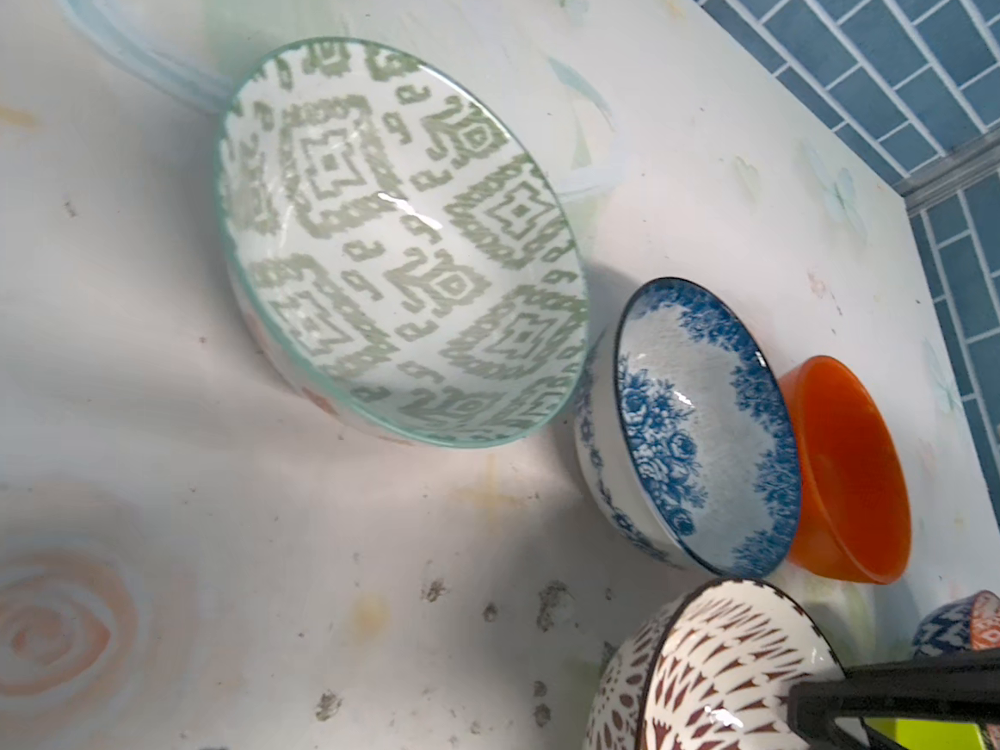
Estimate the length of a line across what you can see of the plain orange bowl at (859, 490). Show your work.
Real size ≈ 11.0 cm
Opposite edges: (840, 362), (851, 581)
Size in the image = √((851 − 840)² + (581 − 362)²) = 219 px
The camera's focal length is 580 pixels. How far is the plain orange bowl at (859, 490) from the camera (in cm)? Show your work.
Distance from the camera = focal length × real size ÷ size in the image = 580 × 11.0 ÷ 219 = 29.1 cm
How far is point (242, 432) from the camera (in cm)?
17.6
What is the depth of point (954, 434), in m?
0.619
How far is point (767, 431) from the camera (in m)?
0.263
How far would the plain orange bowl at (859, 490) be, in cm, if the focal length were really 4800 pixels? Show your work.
Distance from the camera = focal length × real size ÷ size in the image = 4800 × 11.0 ÷ 219 = 241.1 cm
